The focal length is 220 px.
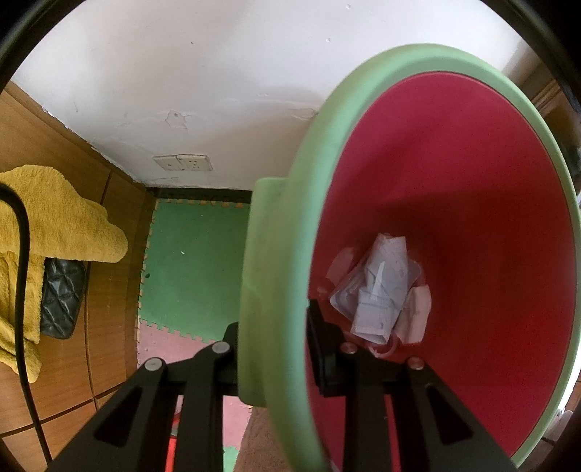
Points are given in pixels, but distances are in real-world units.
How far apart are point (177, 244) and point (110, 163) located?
1.166ft

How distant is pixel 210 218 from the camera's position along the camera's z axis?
0.71m

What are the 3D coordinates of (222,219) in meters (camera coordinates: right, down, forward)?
(-0.205, -0.084, 0.705)

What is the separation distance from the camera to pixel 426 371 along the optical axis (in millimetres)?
61

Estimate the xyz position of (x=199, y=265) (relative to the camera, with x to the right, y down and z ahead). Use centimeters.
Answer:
(-27.9, 6.3, 68.7)

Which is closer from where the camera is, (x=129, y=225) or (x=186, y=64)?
(x=186, y=64)

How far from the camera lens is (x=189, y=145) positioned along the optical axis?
0.40m

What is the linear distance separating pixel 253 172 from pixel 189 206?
1.070 feet

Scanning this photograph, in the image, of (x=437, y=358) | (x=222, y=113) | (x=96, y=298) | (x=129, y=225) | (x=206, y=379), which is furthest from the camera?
(x=129, y=225)

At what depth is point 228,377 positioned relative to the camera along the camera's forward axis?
0.07 m

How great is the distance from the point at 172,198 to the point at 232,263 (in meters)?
0.33

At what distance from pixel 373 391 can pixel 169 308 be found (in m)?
0.76

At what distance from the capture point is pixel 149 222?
0.69 meters

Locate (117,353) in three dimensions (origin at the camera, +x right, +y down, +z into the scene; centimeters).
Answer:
(-55.1, 35.0, 51.5)

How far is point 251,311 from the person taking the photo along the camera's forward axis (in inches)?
2.85

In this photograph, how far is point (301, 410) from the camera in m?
0.05

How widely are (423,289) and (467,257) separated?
0.06 m

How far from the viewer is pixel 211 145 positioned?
40.4 centimetres

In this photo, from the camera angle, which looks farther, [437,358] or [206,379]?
[437,358]

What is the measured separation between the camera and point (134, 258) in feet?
2.06

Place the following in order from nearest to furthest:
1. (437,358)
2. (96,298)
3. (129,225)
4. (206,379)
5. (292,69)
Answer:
1. (206,379)
2. (437,358)
3. (292,69)
4. (96,298)
5. (129,225)

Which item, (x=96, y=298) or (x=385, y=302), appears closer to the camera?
(x=385, y=302)

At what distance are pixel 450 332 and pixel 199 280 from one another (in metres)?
0.68
